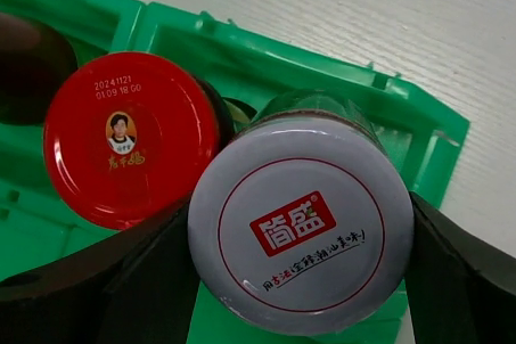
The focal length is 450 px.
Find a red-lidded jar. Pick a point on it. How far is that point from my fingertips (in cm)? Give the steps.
Where the fingertips would meet: at (304, 201), depth ≈ 14.9 cm
Red-lidded jar: at (134, 128), depth ≈ 15.4 cm
Ahead = object depth - fingertip depth = 15.4 - 14.9 = 0.5 cm
Right of the fingertips ≈ -5.9 cm
Down from the fingertips ≈ -2.5 cm
Straight-line distance = √(ahead² + right² + down²) = √(0.5² + (-5.9)² + (-2.5)²) = 6.4 cm
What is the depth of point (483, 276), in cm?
7.8
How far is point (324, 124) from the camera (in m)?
0.113
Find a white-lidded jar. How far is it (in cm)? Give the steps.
Position in the image: (302, 219)
Edges: (224, 304), (381, 148)
Apparent size = √((381 - 224)² + (304 - 148)²) = 221 px
Physical size ≈ 6.0 cm
Depth = focal length · physical size / apparent size = 450 · 6.0 / 221 = 12.2 cm
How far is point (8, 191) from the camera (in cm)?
22.5
